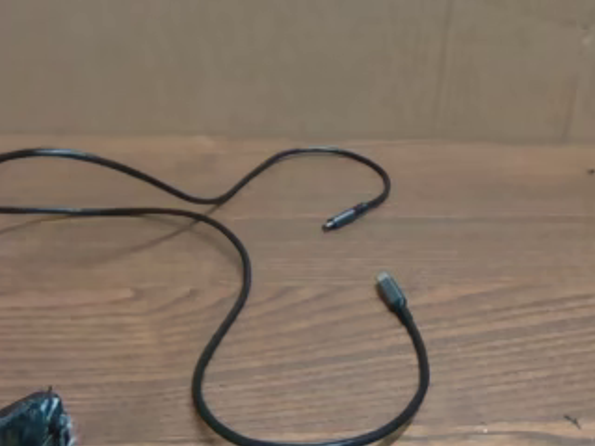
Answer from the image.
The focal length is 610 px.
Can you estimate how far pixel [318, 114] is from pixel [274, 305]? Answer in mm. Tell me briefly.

Approximately 277 millimetres.

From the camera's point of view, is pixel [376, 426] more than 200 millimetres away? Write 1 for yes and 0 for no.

1

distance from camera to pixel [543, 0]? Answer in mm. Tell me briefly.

It's 557 millimetres away.

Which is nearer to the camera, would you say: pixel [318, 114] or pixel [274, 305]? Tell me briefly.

Pixel [274, 305].

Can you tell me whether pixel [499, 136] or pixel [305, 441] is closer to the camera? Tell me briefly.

Pixel [305, 441] is the nearer one.

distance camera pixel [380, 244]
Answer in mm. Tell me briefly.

I'd say 452 millimetres.

